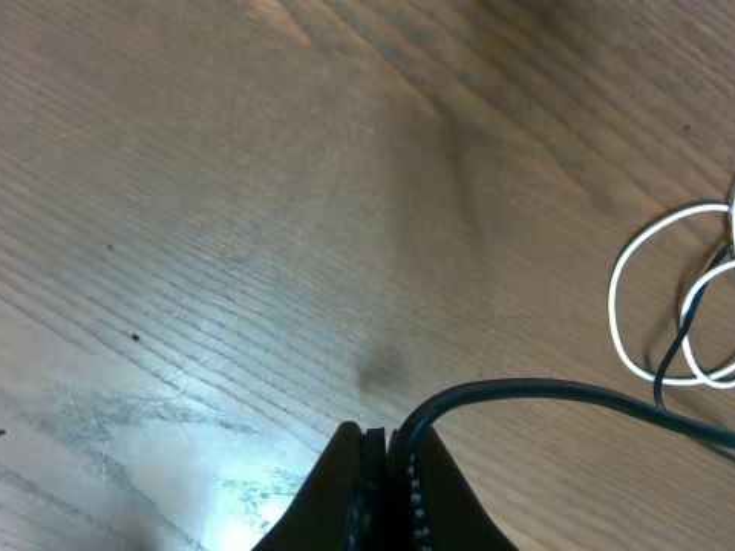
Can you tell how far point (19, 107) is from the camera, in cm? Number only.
23.3
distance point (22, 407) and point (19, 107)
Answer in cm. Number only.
14.2
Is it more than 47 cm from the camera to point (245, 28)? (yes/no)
No.
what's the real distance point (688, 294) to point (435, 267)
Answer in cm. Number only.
14.0
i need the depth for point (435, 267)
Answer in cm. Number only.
25.1
